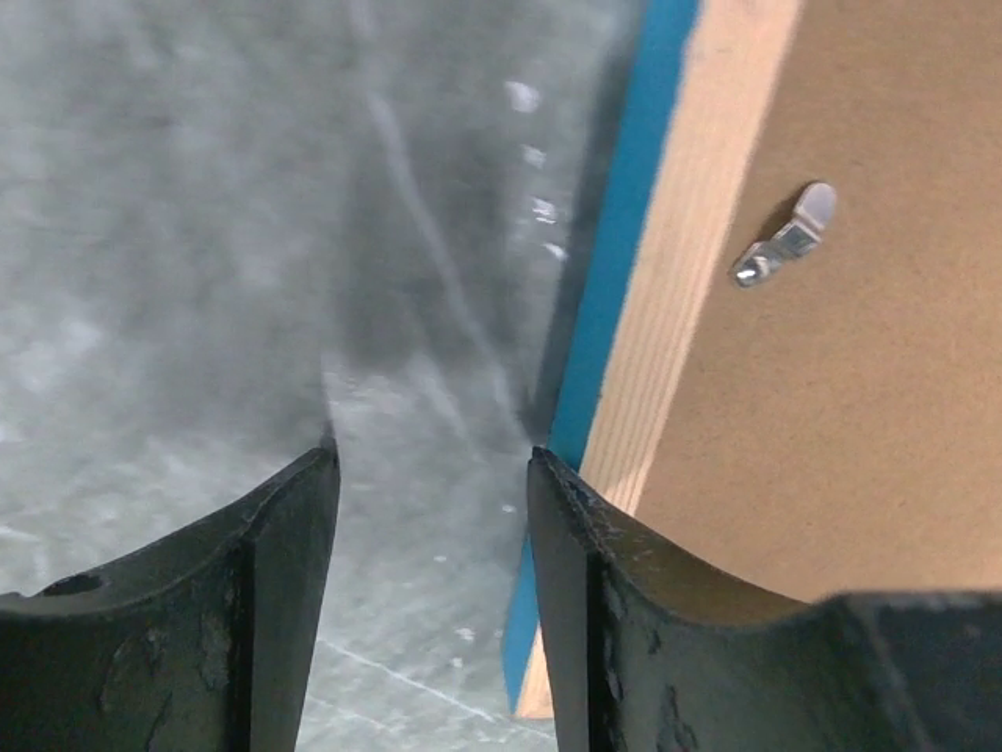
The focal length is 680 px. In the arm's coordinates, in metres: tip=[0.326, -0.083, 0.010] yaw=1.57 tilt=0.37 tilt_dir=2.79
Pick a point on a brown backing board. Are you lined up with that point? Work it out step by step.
Brown backing board: pixel (890, 453)
Spot straight below the gripper: (427, 446)
Error right in the picture: about 0.116 m
Error up in the picture: about -0.009 m
Picture right, in the arm's axes = (cos(yaw), sin(yaw)) = (cos(1.57), sin(1.57)) = (0.001, 1.000)
Picture up, in the arm's axes = (-sin(yaw), cos(yaw)) = (-1.000, 0.001)
Move = error right * picture right + error up * picture up = 0.116 * (0.001, 1.000) + (-0.009) * (-1.000, 0.001) = (0.009, 0.116) m
New position = tip + move = (0.326, -0.083) + (0.009, 0.116) = (0.335, 0.033) m
Length of the move = sqrt(0.009^2 + 0.116^2) = 0.116 m
Lined up (within 0.02 m)? 0.116 >= 0.02, so no
